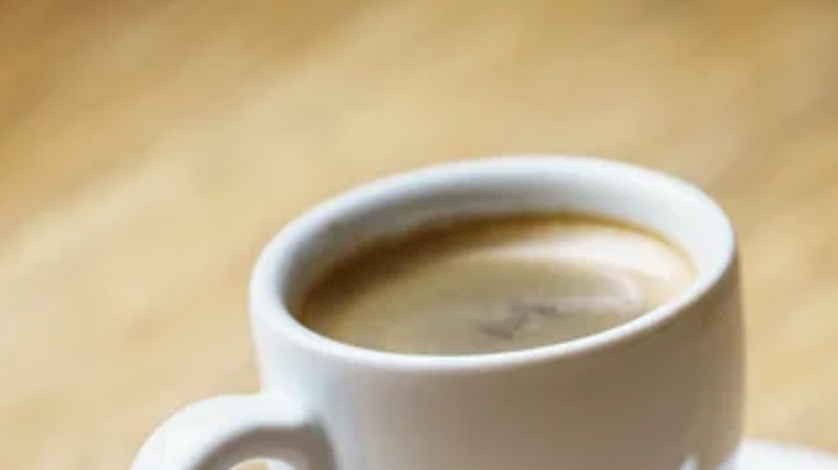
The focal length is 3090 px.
Quick question, how long is the cup rim located at (450, 203) (cm)? Digits only.
=> 6.3
